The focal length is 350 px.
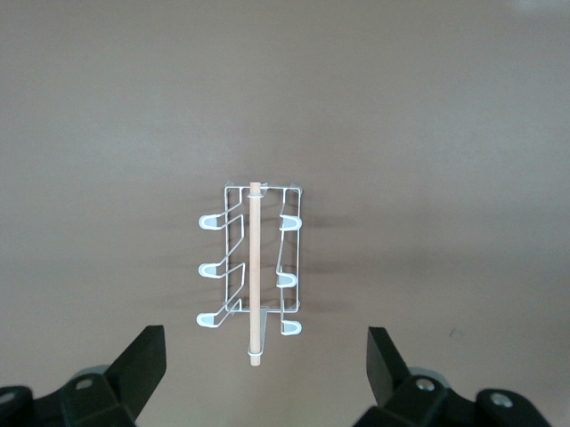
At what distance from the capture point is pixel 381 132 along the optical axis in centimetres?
60.6

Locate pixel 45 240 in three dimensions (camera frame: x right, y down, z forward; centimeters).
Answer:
(-44.4, 4.3, 62.7)

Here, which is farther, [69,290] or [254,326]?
[69,290]

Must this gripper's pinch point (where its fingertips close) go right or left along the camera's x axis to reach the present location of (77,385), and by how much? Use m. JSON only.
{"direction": "left", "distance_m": 0.053}

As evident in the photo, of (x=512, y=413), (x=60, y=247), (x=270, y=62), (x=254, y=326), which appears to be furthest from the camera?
(x=60, y=247)

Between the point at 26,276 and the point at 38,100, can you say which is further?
the point at 26,276

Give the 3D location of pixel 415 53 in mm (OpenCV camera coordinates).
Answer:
(219, -281, 589)

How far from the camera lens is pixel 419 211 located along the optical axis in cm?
62.5

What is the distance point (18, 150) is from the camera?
60.6 centimetres

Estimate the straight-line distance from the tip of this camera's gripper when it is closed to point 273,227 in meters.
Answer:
0.464

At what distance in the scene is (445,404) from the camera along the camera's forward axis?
0.327 ft

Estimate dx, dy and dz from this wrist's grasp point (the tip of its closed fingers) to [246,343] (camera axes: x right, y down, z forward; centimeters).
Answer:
(-6.9, 17.9, 49.3)

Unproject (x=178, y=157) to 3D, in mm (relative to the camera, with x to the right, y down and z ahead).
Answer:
(-193, -105, 611)

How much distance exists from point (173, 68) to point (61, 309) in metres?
0.490

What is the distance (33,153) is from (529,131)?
0.881 meters

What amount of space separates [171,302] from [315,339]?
0.923 ft

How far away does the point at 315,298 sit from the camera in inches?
25.43

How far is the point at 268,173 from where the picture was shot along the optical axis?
0.615 meters

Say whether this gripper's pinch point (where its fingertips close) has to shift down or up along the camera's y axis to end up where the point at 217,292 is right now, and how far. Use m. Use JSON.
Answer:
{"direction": "down", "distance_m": 0.078}

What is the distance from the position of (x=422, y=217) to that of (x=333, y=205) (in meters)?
0.164

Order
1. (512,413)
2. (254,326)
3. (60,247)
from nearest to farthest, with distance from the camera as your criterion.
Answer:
1. (512,413)
2. (254,326)
3. (60,247)

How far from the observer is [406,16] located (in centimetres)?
58.1

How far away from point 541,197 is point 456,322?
0.908ft

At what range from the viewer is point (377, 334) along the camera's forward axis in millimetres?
150

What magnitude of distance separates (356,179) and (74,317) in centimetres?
58.7

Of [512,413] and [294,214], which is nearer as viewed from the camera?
[512,413]

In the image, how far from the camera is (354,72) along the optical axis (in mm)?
592
